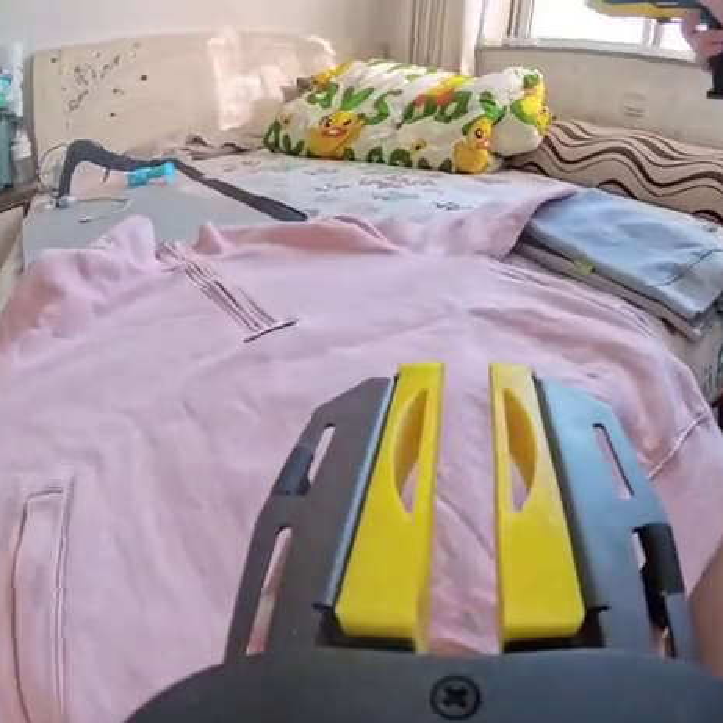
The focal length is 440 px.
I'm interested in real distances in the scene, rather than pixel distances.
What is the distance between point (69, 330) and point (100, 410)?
219 millimetres

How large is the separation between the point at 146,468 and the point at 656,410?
1.514ft

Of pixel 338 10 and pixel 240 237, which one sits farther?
pixel 338 10

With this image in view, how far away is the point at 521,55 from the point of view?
205.2cm

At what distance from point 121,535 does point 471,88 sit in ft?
6.425

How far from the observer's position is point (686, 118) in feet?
4.864

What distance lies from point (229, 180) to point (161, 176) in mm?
350

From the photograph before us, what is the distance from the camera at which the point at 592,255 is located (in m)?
0.716

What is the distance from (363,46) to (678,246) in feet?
9.949

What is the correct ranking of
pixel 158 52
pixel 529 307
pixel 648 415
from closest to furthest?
1. pixel 648 415
2. pixel 529 307
3. pixel 158 52

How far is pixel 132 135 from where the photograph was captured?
2.236 metres

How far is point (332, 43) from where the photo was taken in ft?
8.763

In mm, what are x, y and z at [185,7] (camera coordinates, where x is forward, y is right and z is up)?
(2088, -1198, 2080)

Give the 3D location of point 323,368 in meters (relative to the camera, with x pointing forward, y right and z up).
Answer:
(0.430, -0.037, -0.007)

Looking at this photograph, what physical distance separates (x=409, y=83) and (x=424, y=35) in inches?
39.03

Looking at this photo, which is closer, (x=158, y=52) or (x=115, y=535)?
(x=115, y=535)

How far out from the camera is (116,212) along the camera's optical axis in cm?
122.3

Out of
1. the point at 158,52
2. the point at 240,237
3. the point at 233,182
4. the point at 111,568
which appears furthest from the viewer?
the point at 158,52

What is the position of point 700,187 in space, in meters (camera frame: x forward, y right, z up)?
(1.248, 1.249, 0.677)

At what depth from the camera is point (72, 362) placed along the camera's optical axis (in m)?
0.472

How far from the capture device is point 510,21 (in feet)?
7.292

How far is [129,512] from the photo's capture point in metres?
0.289
